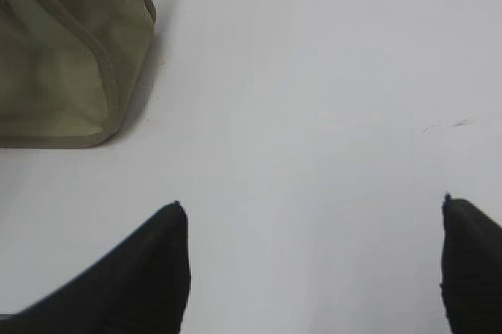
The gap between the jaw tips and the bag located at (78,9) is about 0.311 m.
